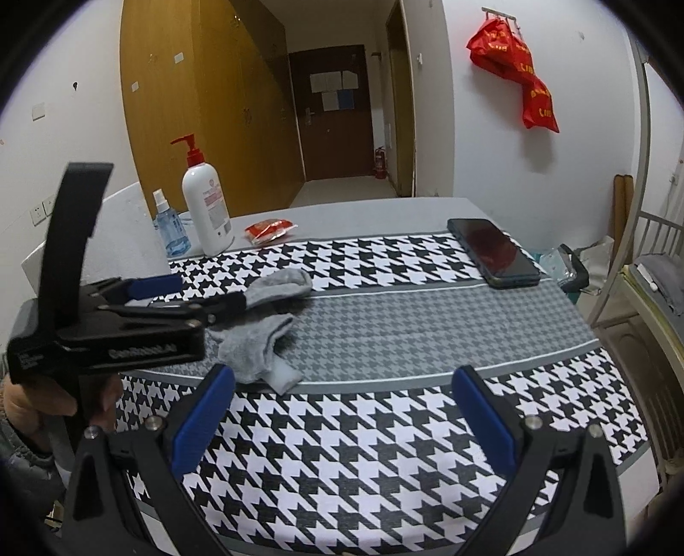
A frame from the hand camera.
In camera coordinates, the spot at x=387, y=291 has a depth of 0.27 m.
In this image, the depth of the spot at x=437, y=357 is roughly 0.20 m.
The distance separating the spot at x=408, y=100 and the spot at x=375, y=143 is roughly 1.30 m.
